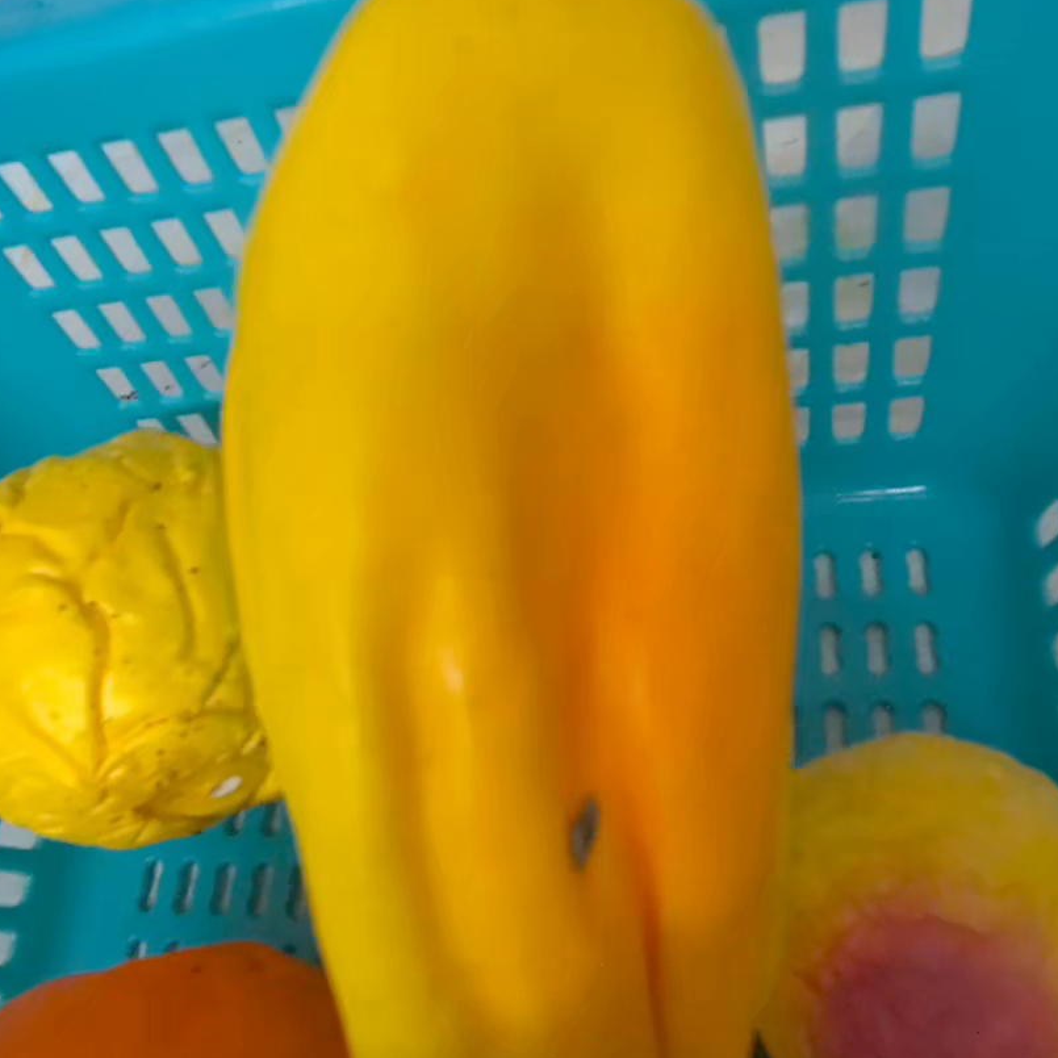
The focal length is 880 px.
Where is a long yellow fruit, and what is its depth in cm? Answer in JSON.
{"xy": [509, 409], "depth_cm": 6.0}
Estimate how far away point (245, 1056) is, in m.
0.121
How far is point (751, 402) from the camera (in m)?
0.067
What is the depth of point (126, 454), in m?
0.153
